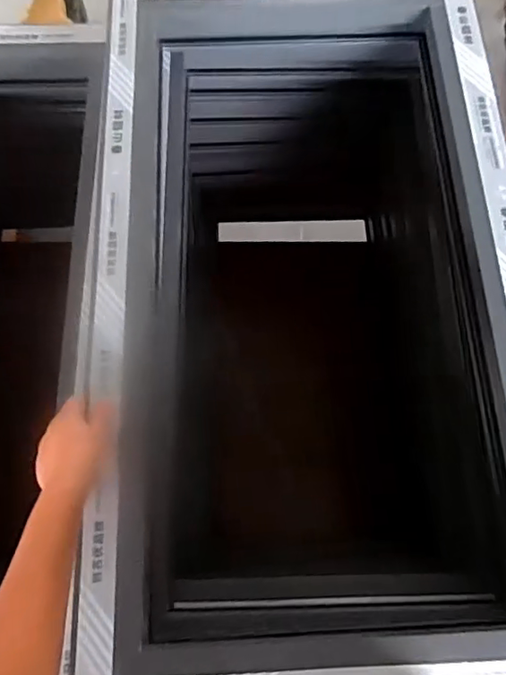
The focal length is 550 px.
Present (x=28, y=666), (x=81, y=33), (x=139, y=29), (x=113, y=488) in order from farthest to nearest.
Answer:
(x=81, y=33)
(x=139, y=29)
(x=113, y=488)
(x=28, y=666)

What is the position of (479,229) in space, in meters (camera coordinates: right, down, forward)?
(0.292, -0.139, 0.695)

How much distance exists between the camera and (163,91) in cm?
83.0

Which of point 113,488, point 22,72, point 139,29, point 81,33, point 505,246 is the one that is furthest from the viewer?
point 22,72

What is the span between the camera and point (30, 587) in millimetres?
446

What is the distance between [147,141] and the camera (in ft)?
2.48

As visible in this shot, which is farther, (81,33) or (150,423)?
(81,33)

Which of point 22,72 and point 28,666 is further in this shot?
point 22,72

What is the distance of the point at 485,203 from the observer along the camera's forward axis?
70.6cm

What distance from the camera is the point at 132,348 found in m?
0.65

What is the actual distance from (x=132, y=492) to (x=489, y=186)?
0.58 m

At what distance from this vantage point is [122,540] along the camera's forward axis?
0.57 metres

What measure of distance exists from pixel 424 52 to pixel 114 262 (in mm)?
579

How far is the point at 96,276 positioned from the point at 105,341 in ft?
0.28

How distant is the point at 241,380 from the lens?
1.05 m

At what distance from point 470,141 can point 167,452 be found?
57.9 cm

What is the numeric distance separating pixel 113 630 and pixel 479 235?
620 millimetres

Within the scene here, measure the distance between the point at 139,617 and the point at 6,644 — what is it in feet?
0.51

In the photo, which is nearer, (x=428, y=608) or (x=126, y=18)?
(x=428, y=608)

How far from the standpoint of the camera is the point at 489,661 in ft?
1.75

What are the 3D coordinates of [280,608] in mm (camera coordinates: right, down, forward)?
(34, 329, 659)

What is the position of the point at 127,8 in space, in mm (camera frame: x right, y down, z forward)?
(-181, -476, 800)

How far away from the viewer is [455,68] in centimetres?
78.1
